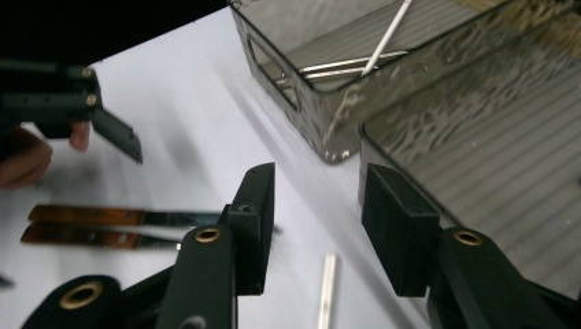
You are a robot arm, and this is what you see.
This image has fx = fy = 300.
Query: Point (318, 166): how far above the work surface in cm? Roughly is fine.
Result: 0 centimeters
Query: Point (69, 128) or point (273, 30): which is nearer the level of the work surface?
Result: Point (273, 30)
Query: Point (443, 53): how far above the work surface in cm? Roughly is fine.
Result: 6 centimeters
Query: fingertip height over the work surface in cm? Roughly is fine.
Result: 10 centimeters
